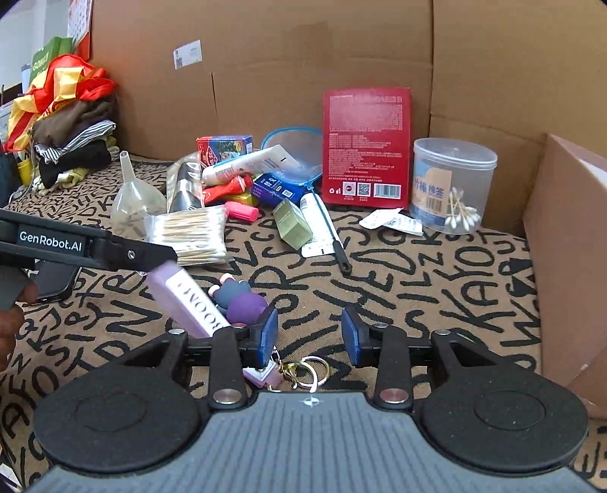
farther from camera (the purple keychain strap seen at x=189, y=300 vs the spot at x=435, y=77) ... the spot at x=435, y=77
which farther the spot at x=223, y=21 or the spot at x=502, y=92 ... the spot at x=223, y=21
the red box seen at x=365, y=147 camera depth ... 0.295 m
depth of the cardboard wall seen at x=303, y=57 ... 0.318 m
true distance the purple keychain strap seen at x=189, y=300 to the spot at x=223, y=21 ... 0.424 m
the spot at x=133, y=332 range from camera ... 0.177 m
